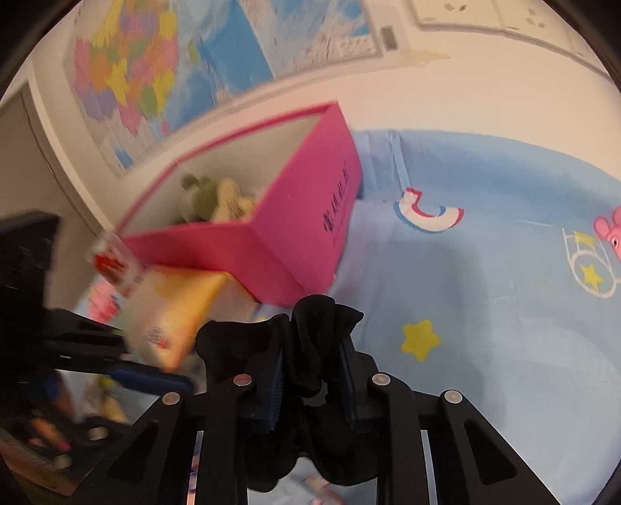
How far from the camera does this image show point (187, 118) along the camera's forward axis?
307mm

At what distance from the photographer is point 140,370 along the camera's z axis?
107mm

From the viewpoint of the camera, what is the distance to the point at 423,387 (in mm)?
117

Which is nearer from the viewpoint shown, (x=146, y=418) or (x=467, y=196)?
(x=146, y=418)

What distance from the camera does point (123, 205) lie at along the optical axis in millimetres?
759

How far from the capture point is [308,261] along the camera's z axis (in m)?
0.16

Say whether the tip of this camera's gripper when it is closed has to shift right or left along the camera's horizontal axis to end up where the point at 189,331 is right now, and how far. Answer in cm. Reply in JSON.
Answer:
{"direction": "left", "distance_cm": 8.0}

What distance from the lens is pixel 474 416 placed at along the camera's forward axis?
0.05 metres

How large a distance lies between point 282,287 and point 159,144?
0.48m

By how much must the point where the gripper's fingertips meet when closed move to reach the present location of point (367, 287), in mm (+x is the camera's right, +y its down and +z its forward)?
(40, -26, 47)

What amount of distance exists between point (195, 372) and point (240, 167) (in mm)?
267

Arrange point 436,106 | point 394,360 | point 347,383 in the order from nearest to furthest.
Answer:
point 347,383 < point 394,360 < point 436,106

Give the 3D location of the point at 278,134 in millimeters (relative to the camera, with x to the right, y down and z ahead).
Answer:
(-39, -158, 239)

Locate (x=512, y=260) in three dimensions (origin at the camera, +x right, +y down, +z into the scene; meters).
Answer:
(0.160, -0.010, 0.142)

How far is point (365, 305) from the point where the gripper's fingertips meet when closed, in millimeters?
54

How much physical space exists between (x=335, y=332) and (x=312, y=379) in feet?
0.08

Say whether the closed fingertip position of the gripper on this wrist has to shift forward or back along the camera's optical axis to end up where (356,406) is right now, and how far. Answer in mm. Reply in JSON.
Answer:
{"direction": "back", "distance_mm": 62}

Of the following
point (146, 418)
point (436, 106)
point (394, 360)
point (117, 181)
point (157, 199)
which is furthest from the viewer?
point (117, 181)

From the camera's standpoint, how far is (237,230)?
11.6cm

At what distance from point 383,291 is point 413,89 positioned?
20.5 centimetres

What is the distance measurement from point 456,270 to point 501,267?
1.59 inches

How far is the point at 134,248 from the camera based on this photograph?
20.0 cm

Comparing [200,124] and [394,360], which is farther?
[200,124]

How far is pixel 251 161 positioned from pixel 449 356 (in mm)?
303

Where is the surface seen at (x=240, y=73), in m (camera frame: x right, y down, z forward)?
(-0.094, -0.260, 0.219)

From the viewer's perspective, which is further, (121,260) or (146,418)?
(121,260)

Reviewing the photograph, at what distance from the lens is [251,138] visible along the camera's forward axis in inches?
9.93
